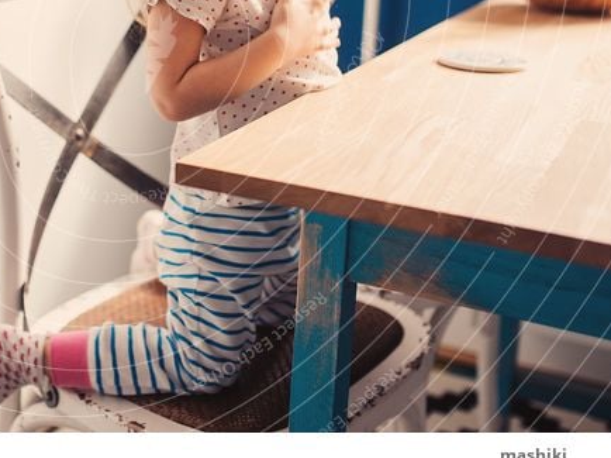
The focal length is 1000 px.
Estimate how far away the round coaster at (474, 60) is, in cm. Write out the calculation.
Edges: (436, 59), (525, 64)
True span ≈ 6.5 cm
Apparent span = √((525 - 436)² + (64 - 59)²) = 89 px
Depth = focal length · true span / apparent span = 1000 · 6.5 / 89 = 73.0 cm
